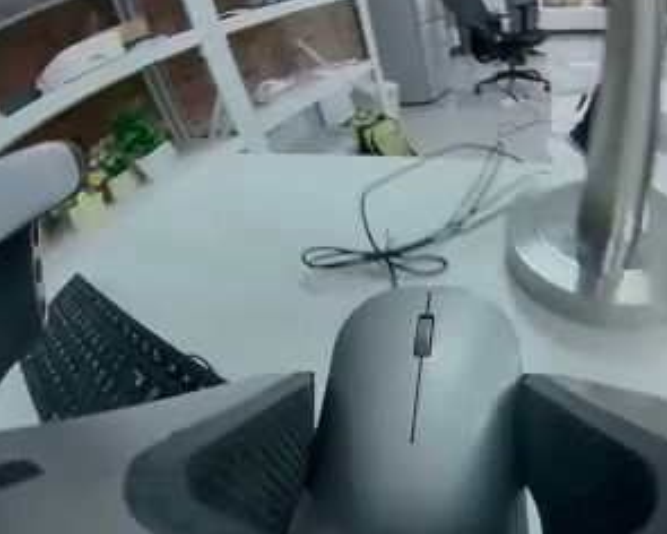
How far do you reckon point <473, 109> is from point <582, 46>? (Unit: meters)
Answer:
2.00 m
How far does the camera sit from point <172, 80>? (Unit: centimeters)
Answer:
151 cm
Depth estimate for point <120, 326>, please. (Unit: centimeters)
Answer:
30 cm
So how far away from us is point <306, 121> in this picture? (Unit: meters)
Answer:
2.14 m
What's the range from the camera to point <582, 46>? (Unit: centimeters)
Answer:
249 cm
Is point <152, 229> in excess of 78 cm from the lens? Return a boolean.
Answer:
false
